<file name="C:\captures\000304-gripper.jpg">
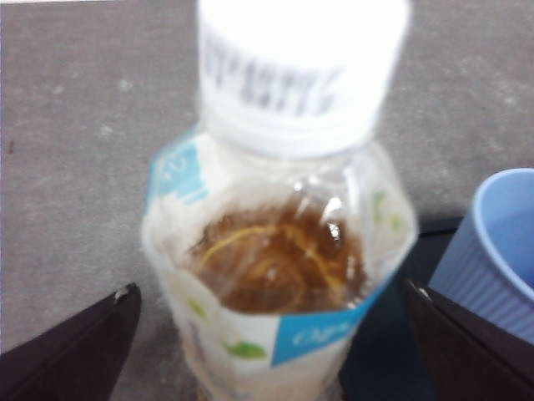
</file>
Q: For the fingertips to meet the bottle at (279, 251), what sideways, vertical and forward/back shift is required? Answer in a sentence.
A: In gripper coordinates, the offset from the fingertips to the bottle at (279, 251) is 0.1 in right, 0.1 in up and 0.9 in forward.
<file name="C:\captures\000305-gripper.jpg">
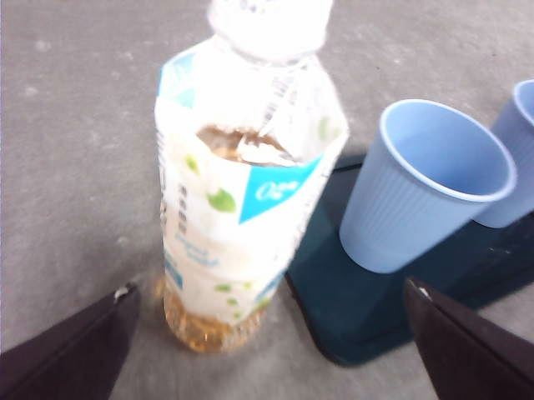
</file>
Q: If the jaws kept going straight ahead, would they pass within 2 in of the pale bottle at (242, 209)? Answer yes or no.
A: Yes.
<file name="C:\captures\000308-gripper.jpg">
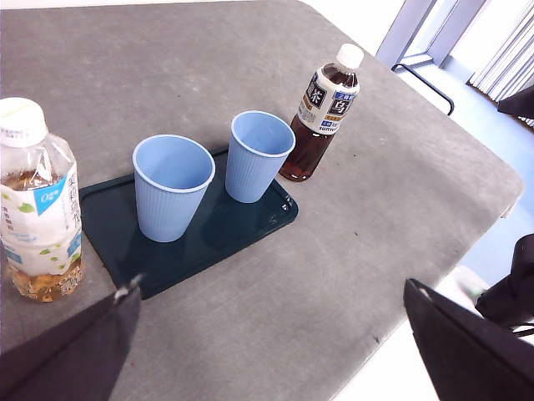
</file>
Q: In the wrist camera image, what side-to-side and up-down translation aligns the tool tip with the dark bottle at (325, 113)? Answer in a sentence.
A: Lining the jaws up with the dark bottle at (325, 113) requires a translation of 2.7 in right and 0.2 in up.
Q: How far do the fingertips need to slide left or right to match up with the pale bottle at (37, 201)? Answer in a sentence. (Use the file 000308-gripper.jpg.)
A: Seen from the wrist camera, the pale bottle at (37, 201) is offset from the fingertips by 6.4 in left.
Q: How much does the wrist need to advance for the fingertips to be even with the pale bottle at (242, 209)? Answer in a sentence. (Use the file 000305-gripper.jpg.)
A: Moving straight along its axis, the tool tip reaches the level of the pale bottle at (242, 209) after 0.2 in.
